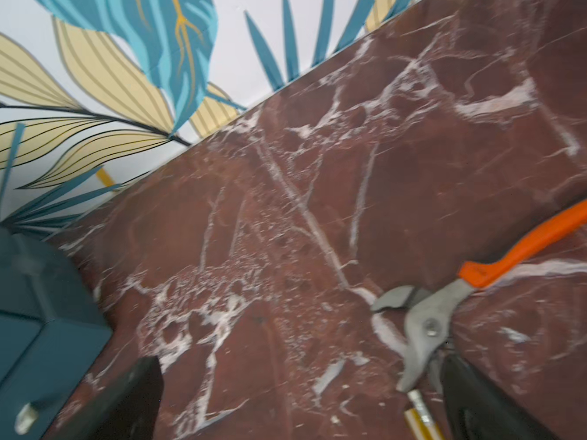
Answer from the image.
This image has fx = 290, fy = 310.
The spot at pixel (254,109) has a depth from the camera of 0.43 m.
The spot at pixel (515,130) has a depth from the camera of 0.25 m.
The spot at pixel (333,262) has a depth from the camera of 0.28 m.
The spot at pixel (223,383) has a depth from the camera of 0.28 m.
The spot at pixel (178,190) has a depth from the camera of 0.43 m.
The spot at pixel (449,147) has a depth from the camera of 0.27 m.
